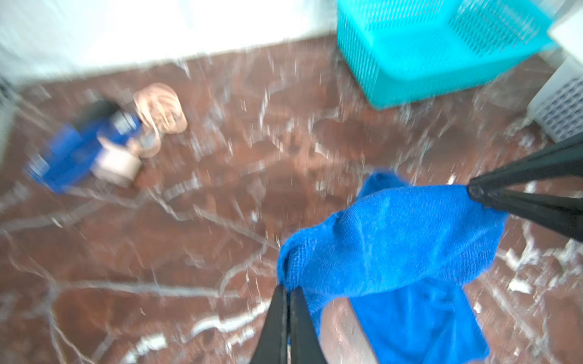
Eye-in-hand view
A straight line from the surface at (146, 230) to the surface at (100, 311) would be 10.0 cm long.
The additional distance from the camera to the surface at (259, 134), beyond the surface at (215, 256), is 8.1 cm.
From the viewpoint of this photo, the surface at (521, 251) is 30.3 cm away.
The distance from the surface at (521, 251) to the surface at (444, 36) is 46.3 cm.
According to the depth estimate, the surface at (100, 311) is 25.5 cm from the camera.
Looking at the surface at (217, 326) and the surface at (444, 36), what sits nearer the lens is the surface at (217, 326).
